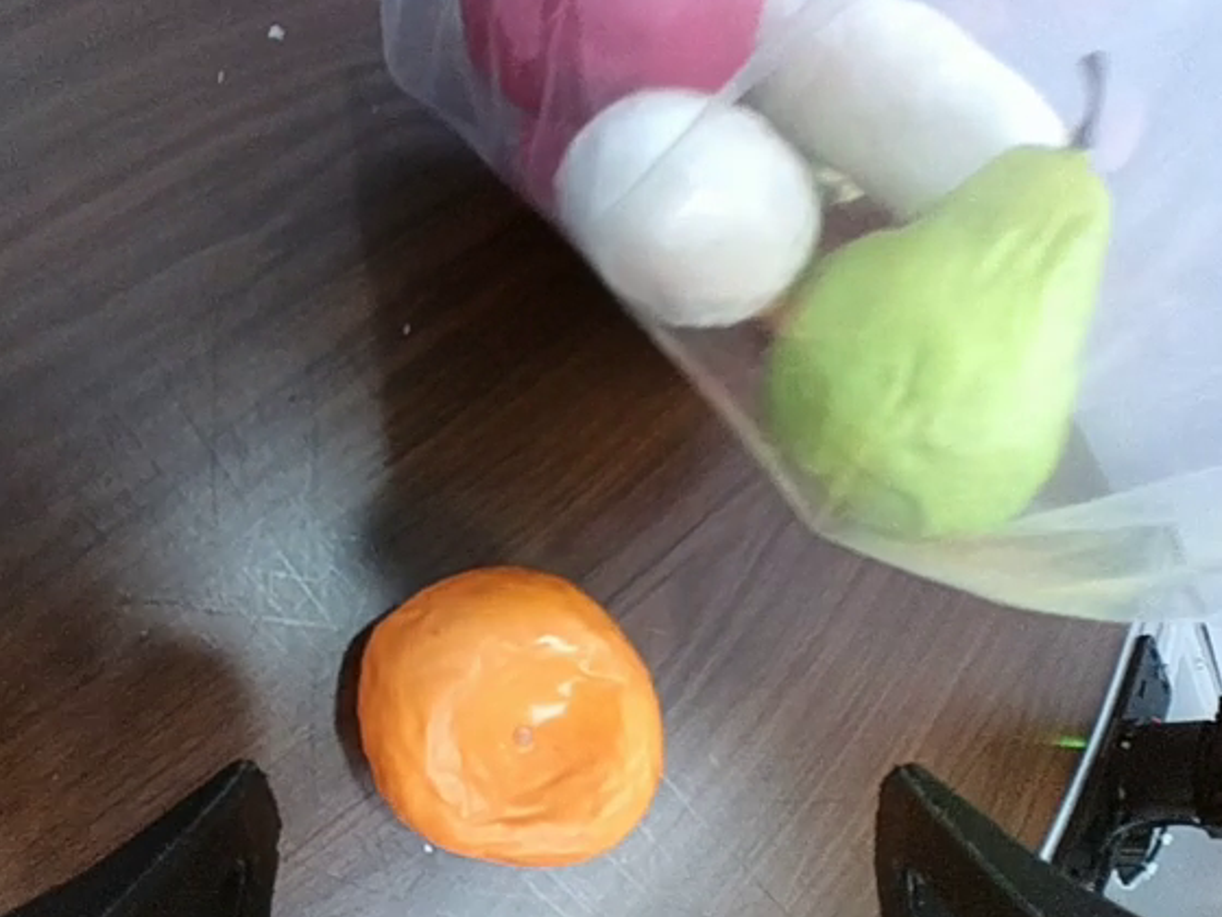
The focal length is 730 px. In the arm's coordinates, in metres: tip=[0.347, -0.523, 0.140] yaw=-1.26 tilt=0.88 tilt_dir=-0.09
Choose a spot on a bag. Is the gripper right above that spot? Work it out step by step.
Bag: pixel (993, 359)
Spot straight below the gripper: (444, 769)
Offset right in the picture ≈ 0.066 m
Offset up in the picture ≈ 0.071 m
Picture right, in the arm's axes = (cos(yaw), sin(yaw)) = (cos(-1.26), sin(-1.26)) = (0.306, -0.952)
Picture up, in the arm's axes = (-sin(yaw), cos(yaw)) = (0.952, 0.306)
Move = offset right × picture right + offset up × picture up = 0.066 × (0.306, -0.952) + 0.071 × (0.952, 0.306) = (0.088, -0.041) m
New position = tip + move = (0.347, -0.523) + (0.088, -0.041) = (0.435, -0.564) m
Distance to move = √(0.088² + (-0.041)²) = 0.097 m
Lined up (within 0.02 m)? 0.097 ≥ 0.02, so no
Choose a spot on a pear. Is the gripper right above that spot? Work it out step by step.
Pear: pixel (926, 356)
Spot straight below the gripper: (444, 769)
Offset right in the picture ≈ 0.057 m
Offset up in the picture ≈ 0.073 m
Picture right, in the arm's axes = (cos(yaw), sin(yaw)) = (cos(-1.26), sin(-1.26)) = (0.306, -0.952)
Picture up, in the arm's axes = (-sin(yaw), cos(yaw)) = (0.952, 0.306)
Move = offset right × picture right + offset up × picture up = 0.057 × (0.306, -0.952) + 0.073 × (0.952, 0.306) = (0.087, -0.032) m
New position = tip + move = (0.347, -0.523) + (0.087, -0.032) = (0.434, -0.555) m
Distance to move = √(0.087² + (-0.032)²) = 0.093 m
Lined up (within 0.02 m)? 0.093 ≥ 0.02, so no
